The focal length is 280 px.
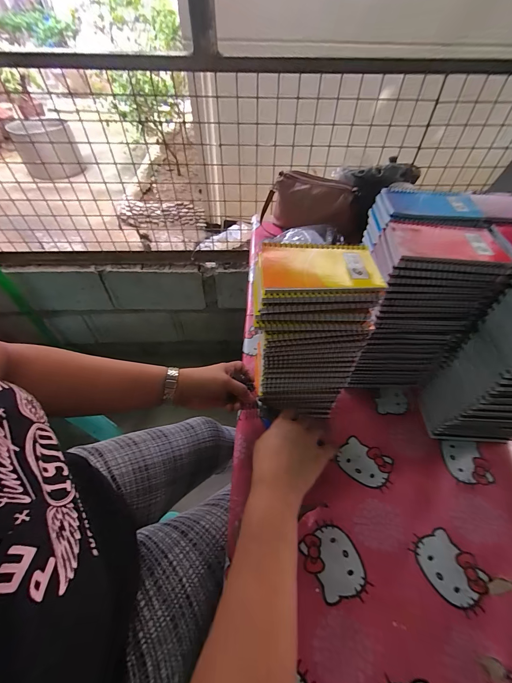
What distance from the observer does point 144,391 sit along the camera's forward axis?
1.314ft

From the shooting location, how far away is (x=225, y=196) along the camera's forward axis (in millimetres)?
972

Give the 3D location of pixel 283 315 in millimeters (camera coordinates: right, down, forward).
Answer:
(32, -29, 313)

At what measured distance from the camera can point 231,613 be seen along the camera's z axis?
23.6 cm

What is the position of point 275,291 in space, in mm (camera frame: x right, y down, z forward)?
(21, -53, 298)

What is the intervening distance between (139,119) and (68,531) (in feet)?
3.224

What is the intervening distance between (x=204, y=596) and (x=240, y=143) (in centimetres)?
105.1

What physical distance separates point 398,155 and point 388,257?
2.303ft

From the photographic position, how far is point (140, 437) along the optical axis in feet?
1.908

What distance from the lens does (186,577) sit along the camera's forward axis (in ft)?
1.211

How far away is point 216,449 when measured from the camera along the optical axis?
672 millimetres

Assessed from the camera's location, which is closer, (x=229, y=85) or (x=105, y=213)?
(x=229, y=85)

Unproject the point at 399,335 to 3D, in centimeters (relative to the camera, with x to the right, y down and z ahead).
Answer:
(22.6, -0.9, 43.8)

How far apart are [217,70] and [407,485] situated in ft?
3.340

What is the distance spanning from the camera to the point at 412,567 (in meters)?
0.372

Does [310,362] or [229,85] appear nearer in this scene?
[310,362]

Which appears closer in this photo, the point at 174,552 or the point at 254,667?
the point at 254,667

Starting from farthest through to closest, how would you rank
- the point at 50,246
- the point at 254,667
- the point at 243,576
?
1. the point at 50,246
2. the point at 243,576
3. the point at 254,667

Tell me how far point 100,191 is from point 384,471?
112.6 cm

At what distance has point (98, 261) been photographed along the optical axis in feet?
3.671

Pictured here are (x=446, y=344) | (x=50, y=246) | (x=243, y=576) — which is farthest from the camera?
(x=50, y=246)

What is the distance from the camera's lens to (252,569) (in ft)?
0.836

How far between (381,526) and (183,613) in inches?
11.31
